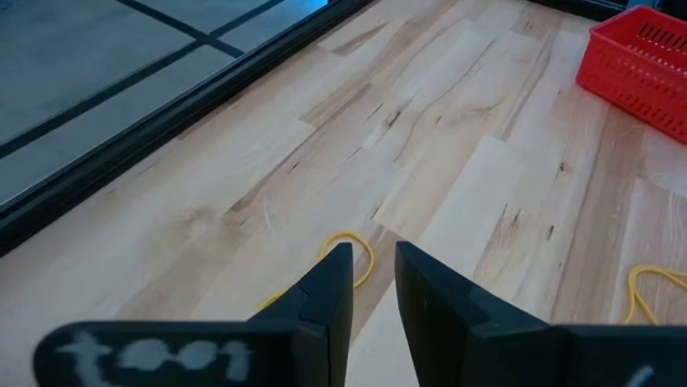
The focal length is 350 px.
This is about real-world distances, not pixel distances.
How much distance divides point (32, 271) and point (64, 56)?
2182 millimetres

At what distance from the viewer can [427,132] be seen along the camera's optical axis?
328mm

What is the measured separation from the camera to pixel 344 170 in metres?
0.295

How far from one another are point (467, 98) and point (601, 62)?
0.142 meters

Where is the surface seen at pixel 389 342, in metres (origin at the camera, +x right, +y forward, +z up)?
(0.027, 0.212, -0.089)

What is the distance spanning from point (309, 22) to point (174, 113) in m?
0.206

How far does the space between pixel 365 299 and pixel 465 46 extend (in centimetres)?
34.8

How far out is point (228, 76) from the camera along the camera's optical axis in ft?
1.116

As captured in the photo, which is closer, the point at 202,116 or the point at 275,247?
the point at 275,247

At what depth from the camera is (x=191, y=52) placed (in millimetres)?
1886

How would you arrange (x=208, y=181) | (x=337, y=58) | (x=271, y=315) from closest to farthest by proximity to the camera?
(x=271, y=315), (x=208, y=181), (x=337, y=58)

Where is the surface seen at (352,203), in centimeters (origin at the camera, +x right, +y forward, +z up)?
(0.5, 27.5, -0.5)

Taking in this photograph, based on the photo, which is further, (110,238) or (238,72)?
(238,72)

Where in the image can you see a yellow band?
[354, 249]

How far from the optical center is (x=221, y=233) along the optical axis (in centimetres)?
25.2

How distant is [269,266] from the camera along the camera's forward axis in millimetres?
240

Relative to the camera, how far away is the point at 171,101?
0.313 meters

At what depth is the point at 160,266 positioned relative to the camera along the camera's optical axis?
0.235m
